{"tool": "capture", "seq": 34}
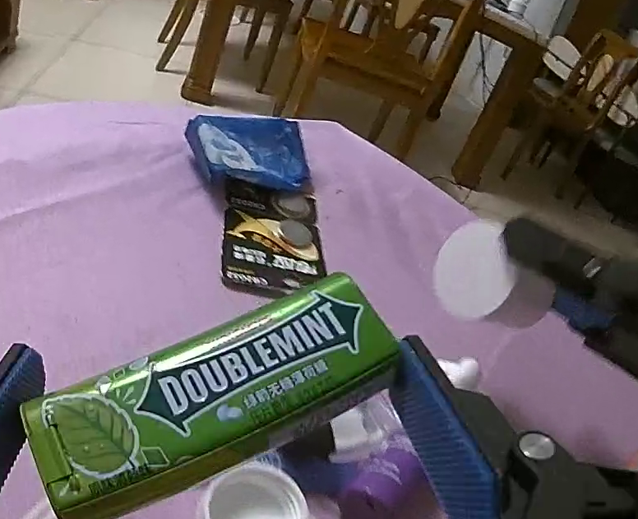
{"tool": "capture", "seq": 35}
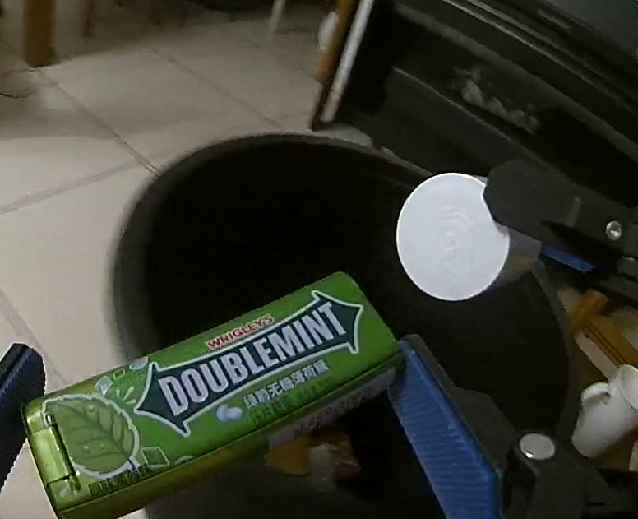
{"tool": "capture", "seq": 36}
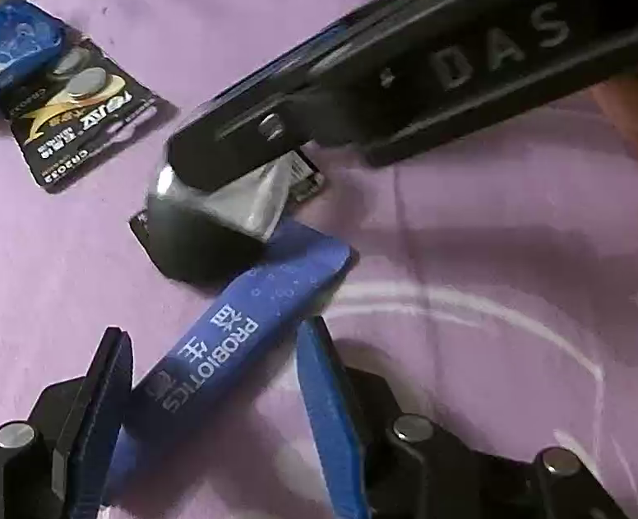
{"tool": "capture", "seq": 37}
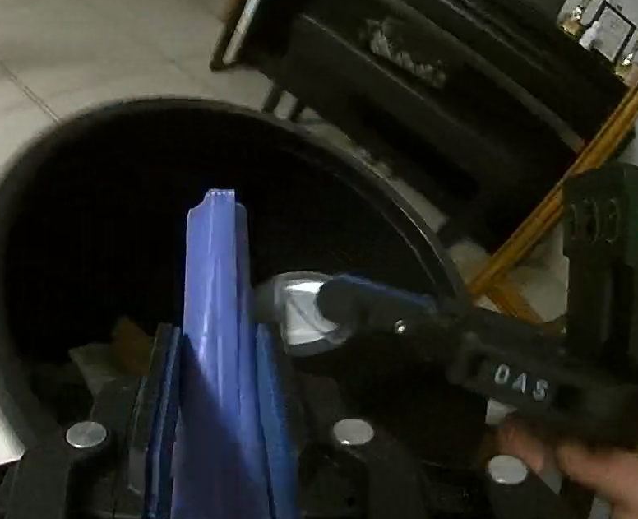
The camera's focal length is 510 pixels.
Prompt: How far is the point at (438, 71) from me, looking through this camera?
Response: Maybe 1344 mm.

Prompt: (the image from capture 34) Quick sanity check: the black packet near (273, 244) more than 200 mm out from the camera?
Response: Yes

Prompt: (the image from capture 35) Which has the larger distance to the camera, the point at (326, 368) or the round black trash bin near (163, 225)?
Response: The round black trash bin near (163, 225) is further.

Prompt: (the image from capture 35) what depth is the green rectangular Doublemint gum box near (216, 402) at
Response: About 96 mm.

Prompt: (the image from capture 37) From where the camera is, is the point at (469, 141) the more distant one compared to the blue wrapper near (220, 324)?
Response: Yes

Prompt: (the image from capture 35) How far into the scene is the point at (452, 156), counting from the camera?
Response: That's 1631 mm.

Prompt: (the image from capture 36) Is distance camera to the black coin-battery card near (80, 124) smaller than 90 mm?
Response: No

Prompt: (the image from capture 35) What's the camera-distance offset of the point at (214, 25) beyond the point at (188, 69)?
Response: That's about 564 mm.

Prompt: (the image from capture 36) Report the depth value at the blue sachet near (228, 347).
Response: I'd estimate 131 mm.

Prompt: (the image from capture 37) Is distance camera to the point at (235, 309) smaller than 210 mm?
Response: Yes

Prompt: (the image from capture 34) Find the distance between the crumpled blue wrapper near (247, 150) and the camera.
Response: The depth is 312 mm.

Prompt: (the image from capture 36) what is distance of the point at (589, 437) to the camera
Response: Depth: 114 mm.

